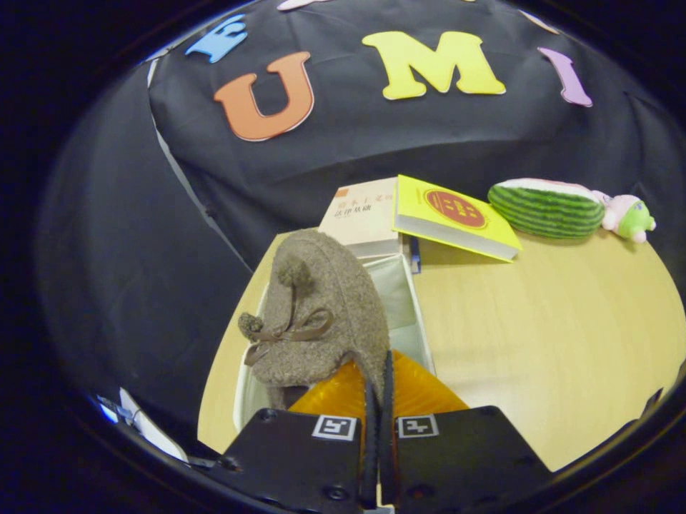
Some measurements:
farther from camera (the watermelon-shaped plush located at (544, 208) vs the brown fuzzy shoe located at (323, 314)) ... the watermelon-shaped plush
depth at the wooden table located at (555, 328) ... 23.1 cm
closest between the surface at (408, 170) and the surface at (477, 205) ... the surface at (477, 205)
dist the surface at (408, 170) to the watermelon-shaped plush located at (544, 208) ... 40.2 cm
